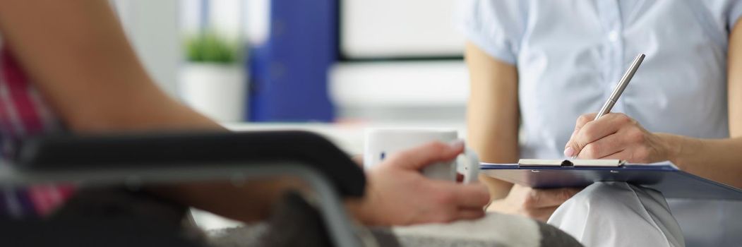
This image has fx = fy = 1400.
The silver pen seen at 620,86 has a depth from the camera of 5.6 feet.
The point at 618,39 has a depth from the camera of 6.3 feet.
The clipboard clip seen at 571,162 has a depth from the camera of 4.7 feet.
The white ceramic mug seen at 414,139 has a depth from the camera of 4.4 feet.
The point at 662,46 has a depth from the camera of 6.2 feet.
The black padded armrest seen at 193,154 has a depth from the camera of 3.2 feet.
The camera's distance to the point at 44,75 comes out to 3.8 feet.
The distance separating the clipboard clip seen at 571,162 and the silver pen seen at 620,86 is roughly 0.9 feet.
